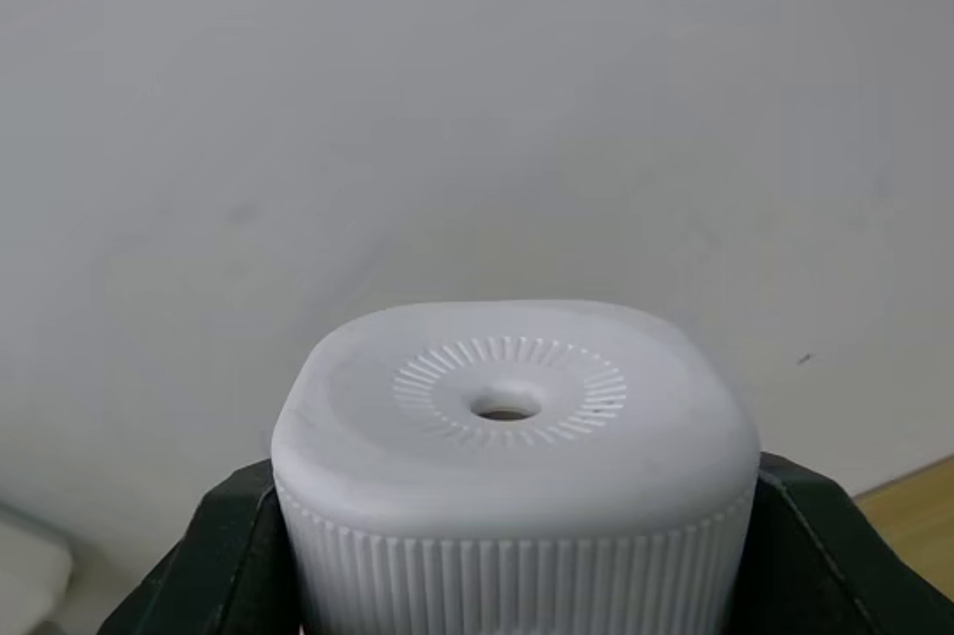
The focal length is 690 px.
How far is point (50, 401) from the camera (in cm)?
27.2
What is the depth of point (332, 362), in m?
0.090
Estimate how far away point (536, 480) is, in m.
0.065
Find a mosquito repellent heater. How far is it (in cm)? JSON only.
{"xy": [514, 503], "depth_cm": 6.4}
